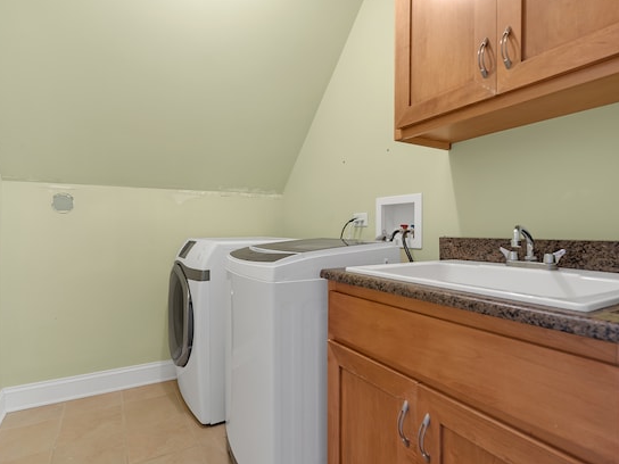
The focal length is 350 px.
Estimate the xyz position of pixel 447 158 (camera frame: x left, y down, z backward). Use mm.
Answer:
(-599, -318, -1546)

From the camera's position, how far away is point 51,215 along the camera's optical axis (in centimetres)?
210

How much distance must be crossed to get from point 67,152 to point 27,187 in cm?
33

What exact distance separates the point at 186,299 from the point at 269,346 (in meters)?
0.91

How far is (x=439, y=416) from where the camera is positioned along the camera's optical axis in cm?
81

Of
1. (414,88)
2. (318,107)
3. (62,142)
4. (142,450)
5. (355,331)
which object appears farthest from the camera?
(318,107)

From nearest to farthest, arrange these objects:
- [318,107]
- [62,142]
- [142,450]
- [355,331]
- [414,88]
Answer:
[355,331] → [414,88] → [142,450] → [62,142] → [318,107]

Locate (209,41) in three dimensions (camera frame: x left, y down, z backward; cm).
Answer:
(55, -105, -190)

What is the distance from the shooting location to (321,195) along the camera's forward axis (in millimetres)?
2405

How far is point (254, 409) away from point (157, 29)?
1.87m

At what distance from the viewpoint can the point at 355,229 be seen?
2070 millimetres

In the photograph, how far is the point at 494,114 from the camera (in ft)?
3.72

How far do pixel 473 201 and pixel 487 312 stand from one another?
0.87m

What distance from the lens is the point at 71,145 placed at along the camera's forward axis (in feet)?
6.59

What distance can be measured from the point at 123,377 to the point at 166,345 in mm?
327

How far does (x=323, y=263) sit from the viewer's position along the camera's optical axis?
1.27m

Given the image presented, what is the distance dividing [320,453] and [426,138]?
4.11ft

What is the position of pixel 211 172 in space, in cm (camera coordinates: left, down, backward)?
(72, -43, -250)

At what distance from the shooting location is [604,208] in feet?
3.60

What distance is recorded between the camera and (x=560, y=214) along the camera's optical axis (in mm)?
1193

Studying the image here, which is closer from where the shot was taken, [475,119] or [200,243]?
[475,119]

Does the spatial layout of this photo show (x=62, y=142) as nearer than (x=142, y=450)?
No
